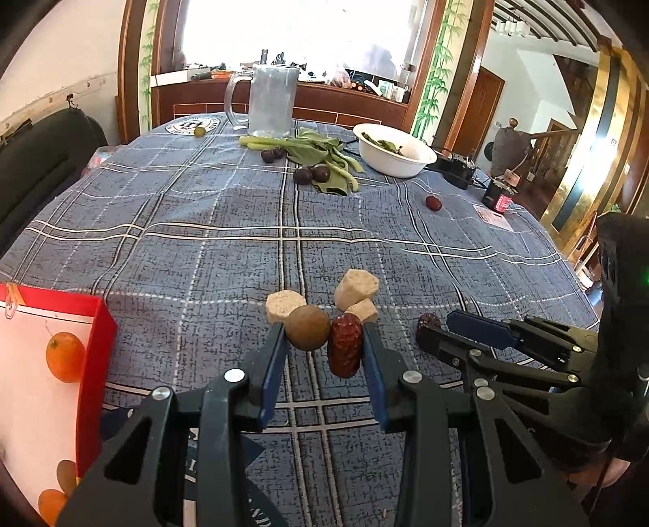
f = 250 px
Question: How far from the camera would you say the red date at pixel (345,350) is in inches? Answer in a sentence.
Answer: It's 4.2 inches away.

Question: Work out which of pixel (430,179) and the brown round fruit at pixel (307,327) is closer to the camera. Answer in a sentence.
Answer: The brown round fruit at pixel (307,327) sits closer.

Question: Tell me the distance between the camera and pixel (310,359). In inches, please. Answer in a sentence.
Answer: Pixel (310,359) sits about 5.7 inches away.

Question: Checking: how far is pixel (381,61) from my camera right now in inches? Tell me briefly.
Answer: 33.6 inches from the camera.

